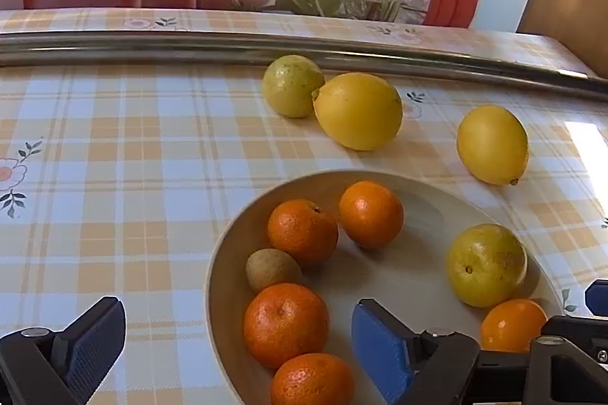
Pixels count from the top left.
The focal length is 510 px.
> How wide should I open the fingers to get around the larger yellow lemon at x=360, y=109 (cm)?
Something like 5.9 cm.
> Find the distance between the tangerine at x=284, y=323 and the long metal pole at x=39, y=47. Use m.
About 0.309 m apart.
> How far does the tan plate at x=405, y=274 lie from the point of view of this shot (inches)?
About 10.8 in from the camera.
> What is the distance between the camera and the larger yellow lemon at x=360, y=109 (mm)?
Roughly 332 mm from the viewpoint.
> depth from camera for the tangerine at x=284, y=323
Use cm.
It's roughly 21.0 cm from the lens.
